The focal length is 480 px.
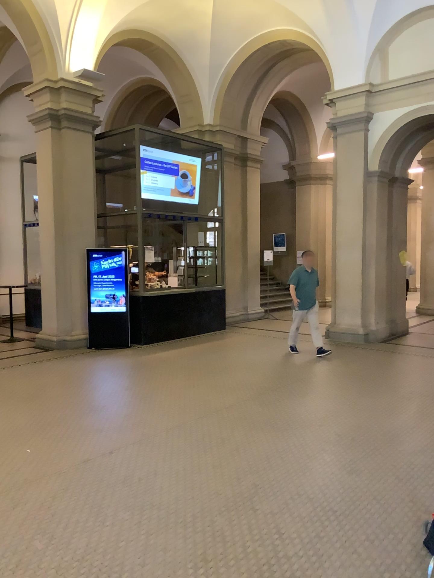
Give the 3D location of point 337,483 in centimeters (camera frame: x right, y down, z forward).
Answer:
(86, 143, 342)

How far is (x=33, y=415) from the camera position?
16.0 feet

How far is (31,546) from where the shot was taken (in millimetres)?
2713

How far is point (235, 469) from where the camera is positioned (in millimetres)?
3631

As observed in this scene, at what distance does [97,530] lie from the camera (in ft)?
9.35

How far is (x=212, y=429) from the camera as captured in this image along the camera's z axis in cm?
447

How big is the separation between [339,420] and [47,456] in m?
2.69

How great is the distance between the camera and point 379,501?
316 cm

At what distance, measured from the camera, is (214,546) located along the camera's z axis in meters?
2.69

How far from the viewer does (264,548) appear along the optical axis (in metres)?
2.68

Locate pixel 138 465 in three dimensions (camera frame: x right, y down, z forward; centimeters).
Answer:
(-60, 141, 372)

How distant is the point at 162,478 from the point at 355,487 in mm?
1361

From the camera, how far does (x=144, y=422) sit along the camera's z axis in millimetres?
4648

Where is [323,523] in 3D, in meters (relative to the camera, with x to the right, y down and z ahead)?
(0.65, 1.46, 2.91)
